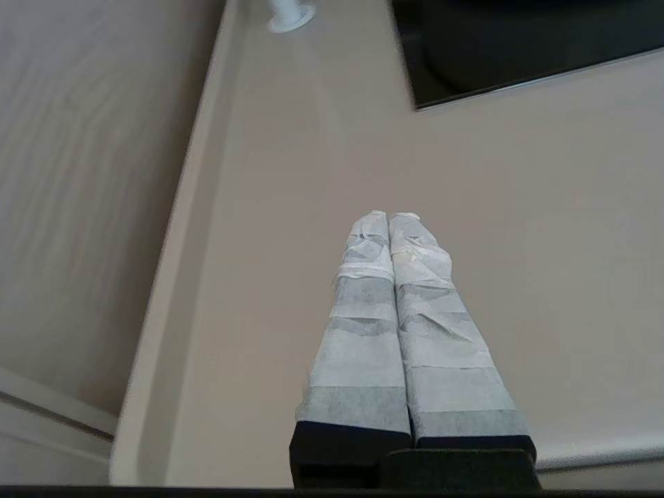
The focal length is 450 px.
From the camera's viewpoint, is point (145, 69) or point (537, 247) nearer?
point (537, 247)

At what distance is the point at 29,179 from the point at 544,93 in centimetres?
36.5

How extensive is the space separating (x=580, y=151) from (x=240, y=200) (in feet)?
0.845

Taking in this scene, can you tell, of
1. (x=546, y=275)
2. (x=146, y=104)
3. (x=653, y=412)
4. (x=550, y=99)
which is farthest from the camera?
(x=146, y=104)

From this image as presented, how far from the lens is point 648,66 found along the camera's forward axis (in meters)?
0.323

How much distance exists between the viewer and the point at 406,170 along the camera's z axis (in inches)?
13.27

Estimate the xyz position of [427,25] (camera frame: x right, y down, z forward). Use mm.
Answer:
(93, -217, 433)

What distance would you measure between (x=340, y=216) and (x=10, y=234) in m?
0.205

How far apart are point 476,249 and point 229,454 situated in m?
0.193

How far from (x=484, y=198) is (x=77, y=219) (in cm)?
27.9

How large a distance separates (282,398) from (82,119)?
250 millimetres

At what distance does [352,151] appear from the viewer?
1.203ft

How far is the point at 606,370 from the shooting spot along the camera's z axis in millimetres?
220

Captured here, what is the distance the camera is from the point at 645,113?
0.983 feet

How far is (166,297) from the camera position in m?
0.304

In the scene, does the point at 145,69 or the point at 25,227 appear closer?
the point at 25,227

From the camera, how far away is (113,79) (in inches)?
14.70

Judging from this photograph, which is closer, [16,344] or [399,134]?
[16,344]

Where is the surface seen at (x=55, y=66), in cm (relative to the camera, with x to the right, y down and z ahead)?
(-19.3, -12.8, 32.0)

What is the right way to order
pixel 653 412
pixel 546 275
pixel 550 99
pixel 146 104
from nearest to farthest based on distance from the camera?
1. pixel 653 412
2. pixel 546 275
3. pixel 550 99
4. pixel 146 104

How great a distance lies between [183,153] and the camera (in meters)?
0.446

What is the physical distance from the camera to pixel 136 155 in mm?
382

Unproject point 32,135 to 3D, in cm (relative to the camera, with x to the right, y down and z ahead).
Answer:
(-19.1, -7.2, 29.3)
